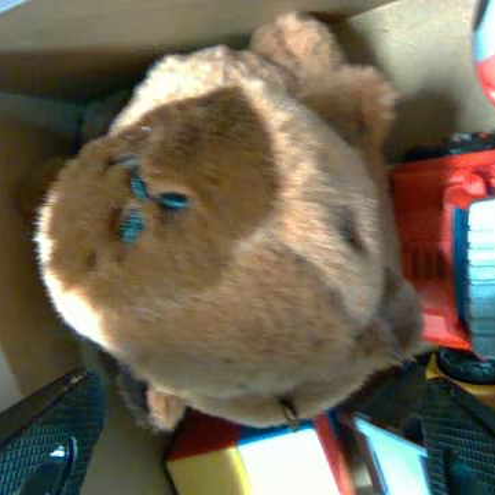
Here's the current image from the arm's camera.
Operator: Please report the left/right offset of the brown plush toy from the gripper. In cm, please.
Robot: left by 0.7 centimetres
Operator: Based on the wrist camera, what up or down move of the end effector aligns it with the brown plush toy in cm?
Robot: up by 4.1 centimetres
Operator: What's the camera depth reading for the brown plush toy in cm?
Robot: 7.5 centimetres
